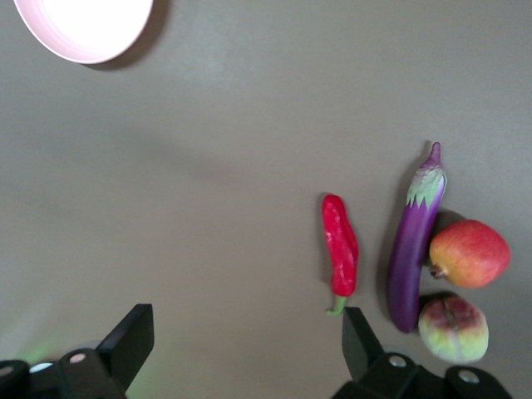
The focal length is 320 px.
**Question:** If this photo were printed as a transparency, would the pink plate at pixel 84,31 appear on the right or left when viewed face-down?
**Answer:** right

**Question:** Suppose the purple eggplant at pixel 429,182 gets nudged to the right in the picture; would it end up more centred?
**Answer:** no

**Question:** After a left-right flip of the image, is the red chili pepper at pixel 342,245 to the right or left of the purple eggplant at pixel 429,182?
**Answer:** right

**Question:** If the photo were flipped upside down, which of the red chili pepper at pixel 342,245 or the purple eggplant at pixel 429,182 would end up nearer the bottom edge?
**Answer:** the purple eggplant

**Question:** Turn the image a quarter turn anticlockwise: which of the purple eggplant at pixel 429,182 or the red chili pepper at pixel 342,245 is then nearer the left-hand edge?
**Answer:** the purple eggplant

